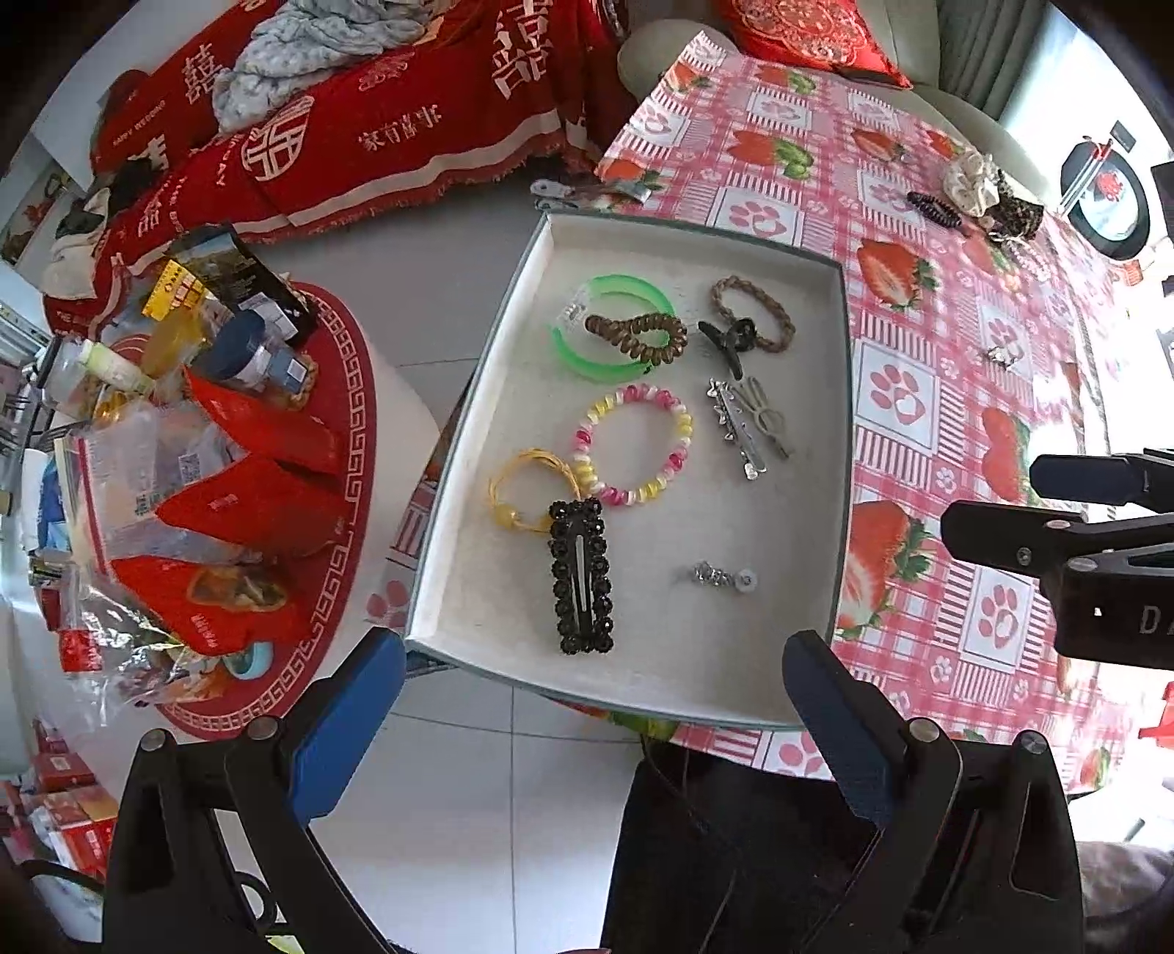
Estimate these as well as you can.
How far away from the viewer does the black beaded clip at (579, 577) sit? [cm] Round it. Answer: 23 cm
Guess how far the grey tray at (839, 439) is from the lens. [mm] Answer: 228 mm
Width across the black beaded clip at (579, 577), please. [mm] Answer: 27 mm
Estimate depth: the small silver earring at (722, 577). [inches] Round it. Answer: 9 in
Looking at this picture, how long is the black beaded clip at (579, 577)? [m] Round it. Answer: 0.08 m
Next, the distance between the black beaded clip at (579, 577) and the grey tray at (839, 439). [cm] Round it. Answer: 16 cm
